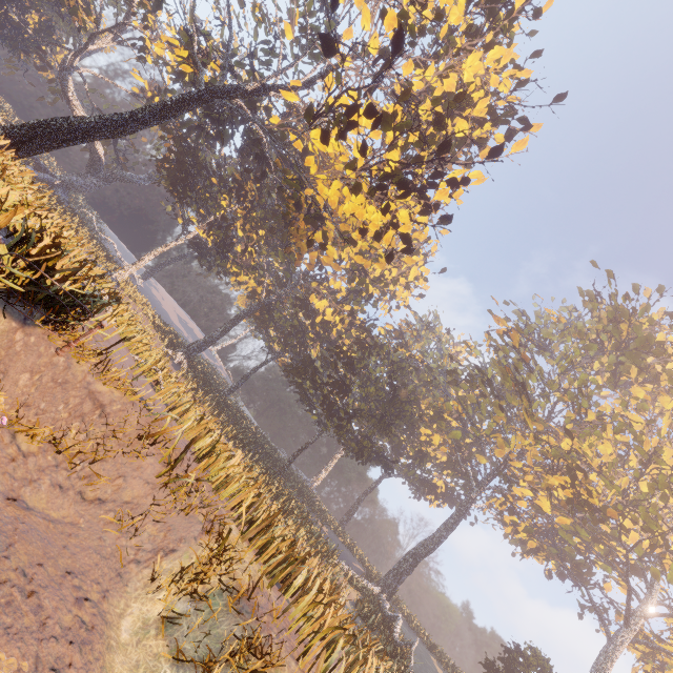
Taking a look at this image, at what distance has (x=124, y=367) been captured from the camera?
403 inches

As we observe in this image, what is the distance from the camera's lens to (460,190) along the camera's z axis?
52.4 feet

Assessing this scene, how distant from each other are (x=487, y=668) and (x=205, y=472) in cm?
2636

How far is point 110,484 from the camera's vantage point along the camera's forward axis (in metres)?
6.64

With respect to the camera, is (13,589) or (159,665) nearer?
(13,589)

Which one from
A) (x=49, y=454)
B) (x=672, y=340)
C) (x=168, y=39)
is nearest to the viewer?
(x=49, y=454)

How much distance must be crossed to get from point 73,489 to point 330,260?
1973 cm

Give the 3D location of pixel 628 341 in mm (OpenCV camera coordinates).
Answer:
(28753, 466, 33156)

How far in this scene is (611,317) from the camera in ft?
112

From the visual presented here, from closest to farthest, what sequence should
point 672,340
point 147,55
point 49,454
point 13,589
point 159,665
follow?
point 13,589, point 159,665, point 49,454, point 672,340, point 147,55

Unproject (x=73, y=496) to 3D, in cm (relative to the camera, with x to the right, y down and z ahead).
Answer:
(-469, 286, 599)

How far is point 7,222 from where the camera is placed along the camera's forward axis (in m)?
6.62

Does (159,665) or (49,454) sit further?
(49,454)

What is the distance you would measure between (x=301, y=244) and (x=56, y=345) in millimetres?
21870

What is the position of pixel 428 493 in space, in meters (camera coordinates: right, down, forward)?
(11.50, 19.65, 42.06)

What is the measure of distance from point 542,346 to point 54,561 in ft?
136

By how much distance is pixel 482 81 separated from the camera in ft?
68.4

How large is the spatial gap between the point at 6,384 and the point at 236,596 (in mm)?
5624

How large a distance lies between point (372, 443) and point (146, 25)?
45036mm

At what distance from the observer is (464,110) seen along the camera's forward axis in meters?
23.8

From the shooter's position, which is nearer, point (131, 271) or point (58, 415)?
point (58, 415)

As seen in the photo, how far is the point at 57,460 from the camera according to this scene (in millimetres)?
6062

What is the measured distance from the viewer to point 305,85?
2016 centimetres
